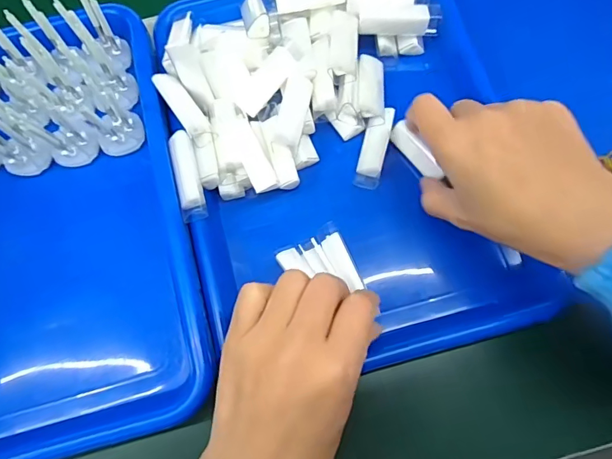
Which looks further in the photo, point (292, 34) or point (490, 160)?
point (292, 34)

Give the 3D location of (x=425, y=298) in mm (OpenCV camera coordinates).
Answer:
(88, 51, 321)

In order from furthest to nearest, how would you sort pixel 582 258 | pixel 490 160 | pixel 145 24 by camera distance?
pixel 145 24, pixel 490 160, pixel 582 258

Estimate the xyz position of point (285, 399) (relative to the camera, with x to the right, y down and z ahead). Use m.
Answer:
(-0.010, 0.085, 0.219)

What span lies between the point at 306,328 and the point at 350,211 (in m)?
0.136

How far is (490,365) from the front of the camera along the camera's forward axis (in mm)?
367

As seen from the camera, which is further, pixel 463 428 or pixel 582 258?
pixel 463 428

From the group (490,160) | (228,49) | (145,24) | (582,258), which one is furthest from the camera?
(145,24)

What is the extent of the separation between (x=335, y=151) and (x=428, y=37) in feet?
0.415

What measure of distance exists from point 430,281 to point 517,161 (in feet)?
0.367

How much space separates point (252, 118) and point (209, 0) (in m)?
0.124

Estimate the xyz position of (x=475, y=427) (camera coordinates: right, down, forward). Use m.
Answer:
(0.132, 0.154, 0.340)

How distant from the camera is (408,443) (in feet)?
1.113

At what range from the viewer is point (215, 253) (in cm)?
32.4

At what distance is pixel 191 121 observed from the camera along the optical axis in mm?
331

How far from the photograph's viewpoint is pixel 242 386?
231 mm

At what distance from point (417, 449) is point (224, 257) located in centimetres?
20.9

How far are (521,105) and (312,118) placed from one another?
149 millimetres

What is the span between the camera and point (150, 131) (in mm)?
333

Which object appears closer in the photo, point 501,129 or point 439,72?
point 501,129

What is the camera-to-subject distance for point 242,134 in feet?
1.087

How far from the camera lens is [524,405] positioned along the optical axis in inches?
13.41

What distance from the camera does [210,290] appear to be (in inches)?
12.12
